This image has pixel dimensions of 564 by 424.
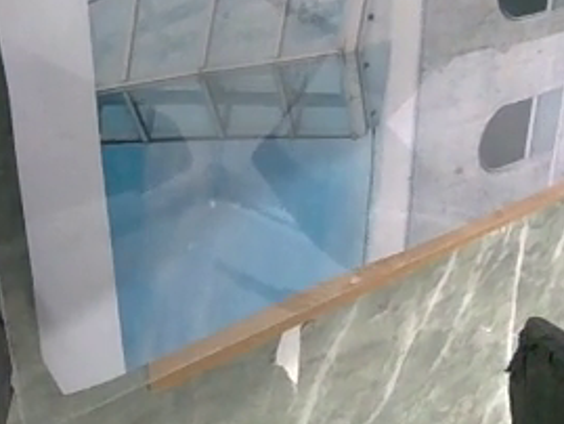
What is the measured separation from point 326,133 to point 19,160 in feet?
0.209

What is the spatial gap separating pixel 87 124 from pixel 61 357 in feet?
0.150

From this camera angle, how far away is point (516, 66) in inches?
8.31

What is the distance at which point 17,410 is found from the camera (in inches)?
6.57

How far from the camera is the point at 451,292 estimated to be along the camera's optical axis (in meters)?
0.241

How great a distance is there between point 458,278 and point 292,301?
60 mm

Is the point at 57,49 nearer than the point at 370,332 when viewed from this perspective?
Yes

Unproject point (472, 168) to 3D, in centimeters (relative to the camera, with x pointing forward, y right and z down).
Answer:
(21.7, 4.6, -1.0)

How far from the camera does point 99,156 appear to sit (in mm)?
154

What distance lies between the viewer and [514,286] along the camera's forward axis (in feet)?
0.853

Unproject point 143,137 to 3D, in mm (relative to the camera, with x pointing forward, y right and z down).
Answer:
(158, -24, -13)

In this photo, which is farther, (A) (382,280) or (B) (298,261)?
(A) (382,280)

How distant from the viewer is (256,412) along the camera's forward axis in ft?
0.691

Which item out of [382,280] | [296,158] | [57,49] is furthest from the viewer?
[382,280]

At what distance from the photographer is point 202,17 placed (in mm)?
155

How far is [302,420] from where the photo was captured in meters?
0.223

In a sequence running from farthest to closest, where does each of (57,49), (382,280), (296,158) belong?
(382,280)
(296,158)
(57,49)

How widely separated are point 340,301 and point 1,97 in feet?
0.322

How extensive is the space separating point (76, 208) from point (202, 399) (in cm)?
6.1

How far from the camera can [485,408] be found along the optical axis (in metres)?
0.279

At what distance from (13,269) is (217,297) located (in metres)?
0.045

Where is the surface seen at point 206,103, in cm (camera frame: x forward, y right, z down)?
(16.3, -1.3, -1.9)
